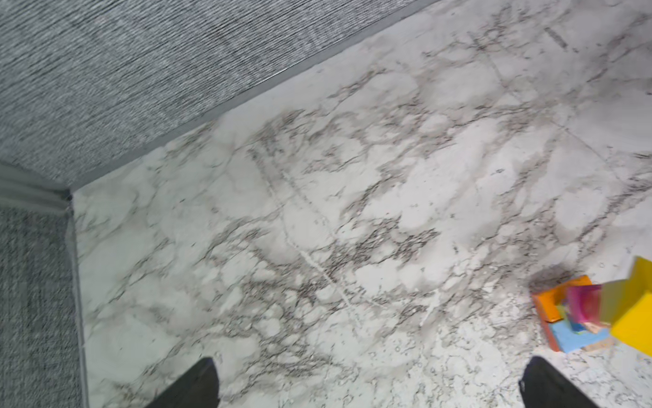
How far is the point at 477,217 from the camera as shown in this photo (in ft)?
1.262

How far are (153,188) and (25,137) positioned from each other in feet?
0.617

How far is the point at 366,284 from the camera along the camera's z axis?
411 mm

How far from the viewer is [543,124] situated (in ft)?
1.261

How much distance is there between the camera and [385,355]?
384 millimetres

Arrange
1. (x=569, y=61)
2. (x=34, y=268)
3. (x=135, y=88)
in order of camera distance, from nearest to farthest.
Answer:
(x=569, y=61) < (x=135, y=88) < (x=34, y=268)

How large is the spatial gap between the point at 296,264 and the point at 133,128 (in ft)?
1.236

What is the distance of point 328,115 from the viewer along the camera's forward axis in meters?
0.489

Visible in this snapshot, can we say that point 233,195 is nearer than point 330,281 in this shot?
No

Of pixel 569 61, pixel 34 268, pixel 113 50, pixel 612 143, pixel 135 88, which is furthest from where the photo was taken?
pixel 34 268

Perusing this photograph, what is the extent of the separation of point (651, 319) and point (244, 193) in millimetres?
473

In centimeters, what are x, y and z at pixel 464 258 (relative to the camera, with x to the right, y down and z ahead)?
(17.8, 6.5, 37.9)

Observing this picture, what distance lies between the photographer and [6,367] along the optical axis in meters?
0.504

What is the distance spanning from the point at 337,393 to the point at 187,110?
48.9 centimetres

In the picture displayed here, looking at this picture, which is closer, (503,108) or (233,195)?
(503,108)

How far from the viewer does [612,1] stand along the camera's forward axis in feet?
1.281

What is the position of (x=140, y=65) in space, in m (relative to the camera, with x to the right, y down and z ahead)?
(-0.267, -0.190, 0.494)

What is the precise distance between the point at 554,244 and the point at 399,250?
0.189 meters

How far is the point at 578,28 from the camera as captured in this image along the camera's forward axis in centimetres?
39.7

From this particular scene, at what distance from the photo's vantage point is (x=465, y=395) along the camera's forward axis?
346 mm

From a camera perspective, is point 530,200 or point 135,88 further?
point 135,88

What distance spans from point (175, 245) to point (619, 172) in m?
0.625

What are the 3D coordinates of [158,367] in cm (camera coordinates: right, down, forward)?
(-23.1, 21.4, 47.8)
